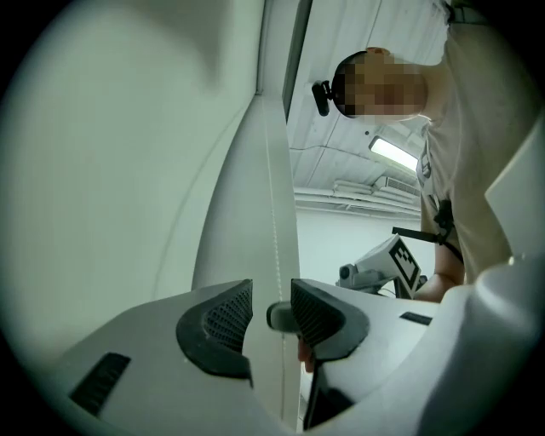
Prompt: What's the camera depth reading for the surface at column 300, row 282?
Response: 0.3 ft

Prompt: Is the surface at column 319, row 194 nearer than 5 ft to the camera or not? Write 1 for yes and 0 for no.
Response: 0

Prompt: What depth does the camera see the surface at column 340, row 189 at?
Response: 6.3 ft

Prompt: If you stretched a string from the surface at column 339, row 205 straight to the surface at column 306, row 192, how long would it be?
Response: 2.6 ft

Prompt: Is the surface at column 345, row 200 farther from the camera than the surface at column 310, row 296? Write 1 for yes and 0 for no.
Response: 1

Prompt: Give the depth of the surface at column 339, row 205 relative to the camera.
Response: 7.3 ft

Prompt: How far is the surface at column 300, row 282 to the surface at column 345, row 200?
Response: 7.6 ft

